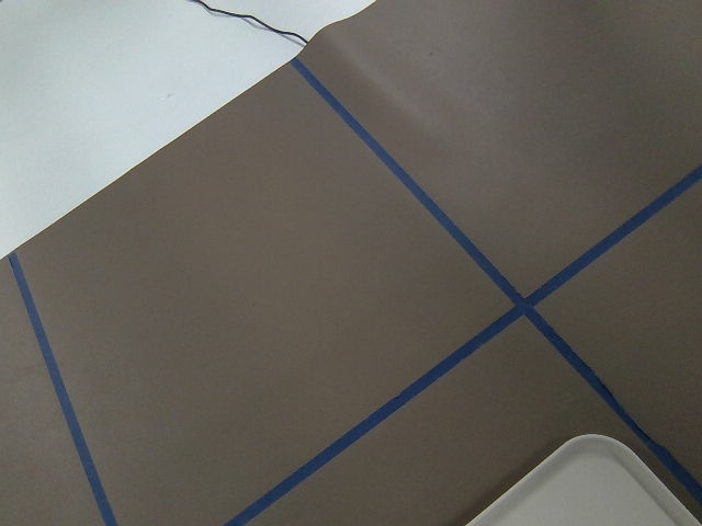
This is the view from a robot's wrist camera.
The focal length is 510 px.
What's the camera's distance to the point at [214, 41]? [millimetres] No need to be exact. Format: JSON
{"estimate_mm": 810}

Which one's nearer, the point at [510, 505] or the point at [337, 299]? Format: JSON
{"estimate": "point at [510, 505]"}

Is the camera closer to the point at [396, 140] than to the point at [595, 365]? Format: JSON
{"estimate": false}

